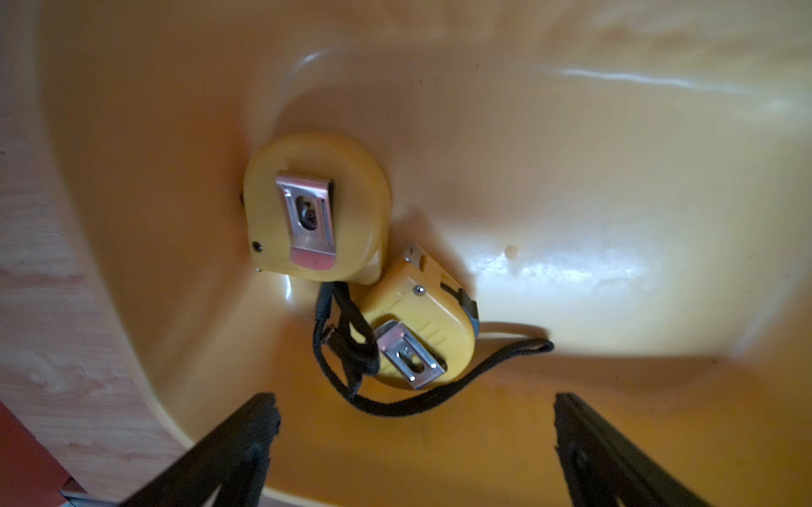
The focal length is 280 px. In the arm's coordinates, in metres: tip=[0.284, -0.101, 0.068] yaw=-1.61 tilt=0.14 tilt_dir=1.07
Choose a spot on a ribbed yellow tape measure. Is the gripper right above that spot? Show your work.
Ribbed yellow tape measure: pixel (417, 325)
Spot straight below the gripper: (416, 348)
Offset right in the image ≈ 0.001 m
Offset up in the image ≈ 0.010 m
Image right, in the arm's axes = (cos(yaw), sin(yaw)) = (cos(-1.61), sin(-1.61)) = (-0.039, -0.999)
Image up, in the arm's axes = (-sin(yaw), cos(yaw)) = (0.999, -0.039)
Move = offset right · image right + offset up · image up = 0.001 · (-0.039, -0.999) + 0.010 · (0.999, -0.039) = (0.010, -0.001) m
New position = tip + move = (0.284, -0.101) + (0.010, -0.001) = (0.294, -0.102) m
Length of the move = √(0.010² + (-0.001)²) = 0.010 m
Lined up (within 0.02 m)? 0.010 < 0.02, so yes
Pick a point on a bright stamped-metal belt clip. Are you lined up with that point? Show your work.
Bright stamped-metal belt clip: pixel (308, 214)
Spot straight below the gripper: (416, 348)
Offset right in the image ≈ -0.040 m
Offset up in the image ≈ 0.053 m
Image right, in the arm's axes = (cos(yaw), sin(yaw)) = (cos(-1.61), sin(-1.61)) = (-0.039, -0.999)
Image up, in the arm's axes = (-sin(yaw), cos(yaw)) = (0.999, -0.039)
Move = offset right · image right + offset up · image up = -0.040 · (-0.039, -0.999) + 0.053 · (0.999, -0.039) = (0.055, 0.038) m
New position = tip + move = (0.284, -0.101) + (0.055, 0.038) = (0.339, -0.063) m
Length of the move = √(0.055² + 0.038²) = 0.067 m
Lined up (within 0.02 m)? 0.067 ≥ 0.02, so no
